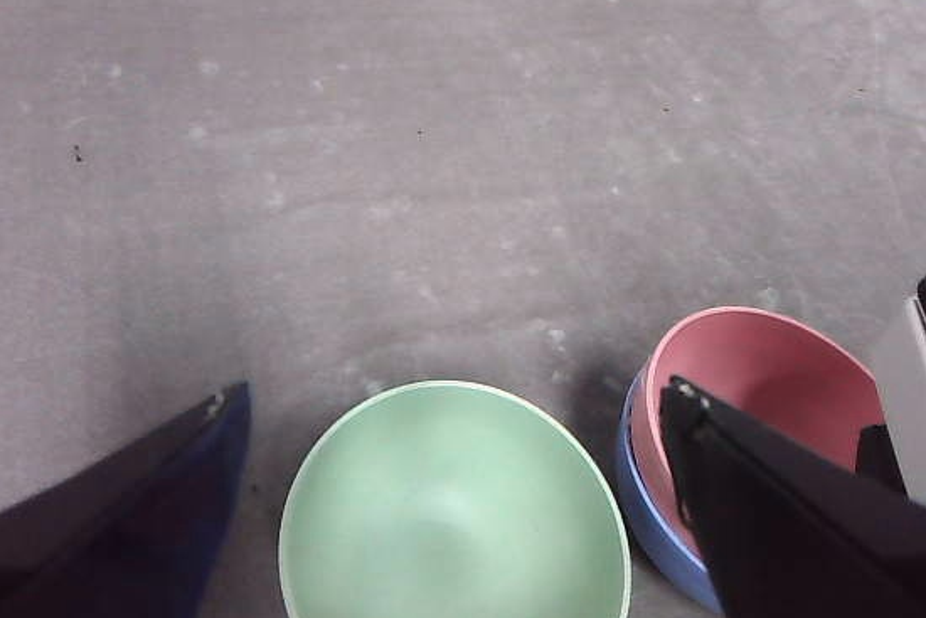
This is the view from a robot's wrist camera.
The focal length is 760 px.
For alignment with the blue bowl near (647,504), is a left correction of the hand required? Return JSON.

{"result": false}

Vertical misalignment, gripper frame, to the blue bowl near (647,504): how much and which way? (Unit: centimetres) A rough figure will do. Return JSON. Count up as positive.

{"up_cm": -17}

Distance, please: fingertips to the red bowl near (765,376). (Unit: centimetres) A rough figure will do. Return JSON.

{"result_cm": 33}

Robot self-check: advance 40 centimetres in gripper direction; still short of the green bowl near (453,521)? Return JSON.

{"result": false}

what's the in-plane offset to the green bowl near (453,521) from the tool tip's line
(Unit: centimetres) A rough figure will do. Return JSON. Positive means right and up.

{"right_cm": 0, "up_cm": -19}

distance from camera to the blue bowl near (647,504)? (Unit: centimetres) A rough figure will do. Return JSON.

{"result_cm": 36}

